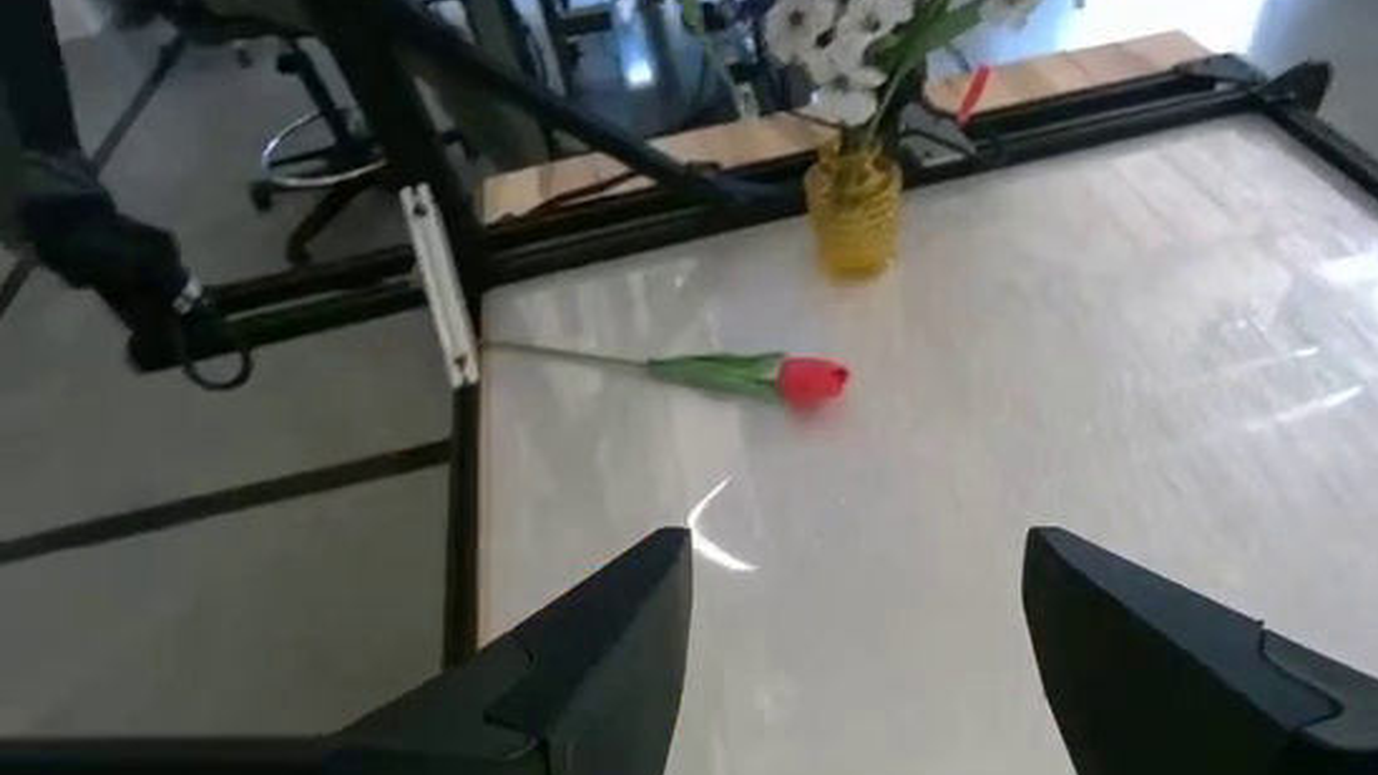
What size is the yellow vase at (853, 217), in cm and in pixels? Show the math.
Real span ≈ 9.5 cm
Edge pixels: (853, 152), (853, 278)
Span in pixels = 278 − 152 = 126 px
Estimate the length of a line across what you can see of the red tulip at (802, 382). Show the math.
Real span ≈ 4.6 cm
Edge pixels: (778, 382), (846, 382)
Span in pixels = 846 − 778 = 68 px
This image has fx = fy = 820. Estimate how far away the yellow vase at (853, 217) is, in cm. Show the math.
Distance from the camera = focal length × real span ÷ span in pixels = 820 × 9.5 ÷ 126 = 61.8 cm
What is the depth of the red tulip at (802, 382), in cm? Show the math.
Distance from the camera = focal length × real span ÷ span in pixels = 820 × 4.6 ÷ 68 = 55.5 cm
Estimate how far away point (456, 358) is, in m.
0.618
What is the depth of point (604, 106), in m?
2.305
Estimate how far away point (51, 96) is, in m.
0.562
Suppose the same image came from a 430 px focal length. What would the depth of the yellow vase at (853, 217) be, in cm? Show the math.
Distance from the camera = focal length × real span ÷ span in pixels = 430 × 9.5 ÷ 126 = 32.4 cm
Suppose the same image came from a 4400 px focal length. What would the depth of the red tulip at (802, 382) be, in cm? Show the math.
Distance from the camera = focal length × real span ÷ span in pixels = 4400 × 4.6 ÷ 68 = 297.6 cm
